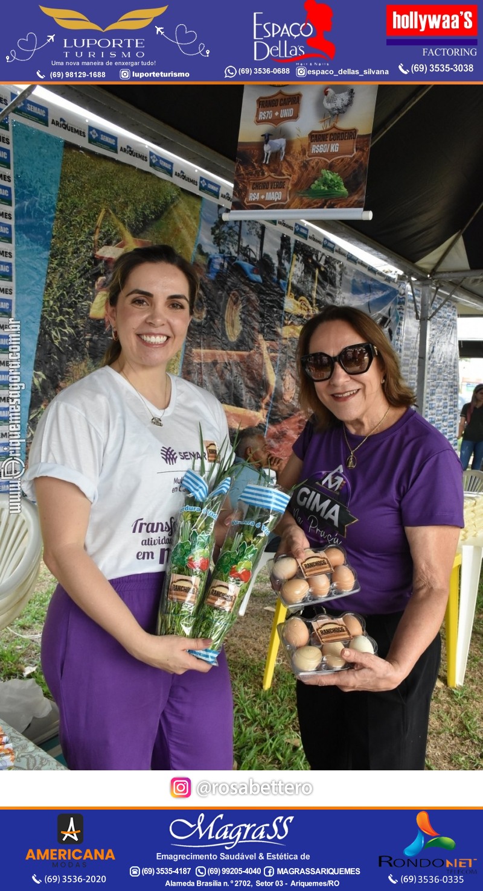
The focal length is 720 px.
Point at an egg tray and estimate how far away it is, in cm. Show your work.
Pixel: (321, 645)
Opposite edges: (284, 653), (368, 634)
Apparent size = √((368 - 284)² + (653 - 634)²) = 86 px
Real size ≈ 15.1 cm
Depth = focal length · real size / apparent size = 720 · 15.1 / 86 = 126.4 cm
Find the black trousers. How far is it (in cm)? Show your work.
Pixel: (372, 715)
Opposite edges: (311, 766), (439, 657)
Apparent size = √((439 - 311)² + (766 - 657)²) = 168 px
Real size ≈ 32.3 cm
Depth = focal length · real size / apparent size = 720 · 32.3 / 168 = 138.4 cm
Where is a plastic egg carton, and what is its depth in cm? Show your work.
Pixel: (323, 642)
Opposite edges: (284, 648), (372, 638)
Apparent size = √((372 - 284)² + (648 - 638)²) = 89 px
Real size ≈ 15.8 cm
Depth = focal length · real size / apparent size = 720 · 15.8 / 89 = 127.8 cm
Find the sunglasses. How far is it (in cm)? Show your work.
Pixel: (345, 359)
Opposite edges: (304, 369), (377, 353)
Apparent size = √((377 - 304)² + (369 - 353)²) = 75 px
Real size ≈ 14.5 cm
Depth = focal length · real size / apparent size = 720 · 14.5 / 75 = 139.2 cm
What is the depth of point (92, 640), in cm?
120.9
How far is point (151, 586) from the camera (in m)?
1.23
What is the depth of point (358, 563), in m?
1.38
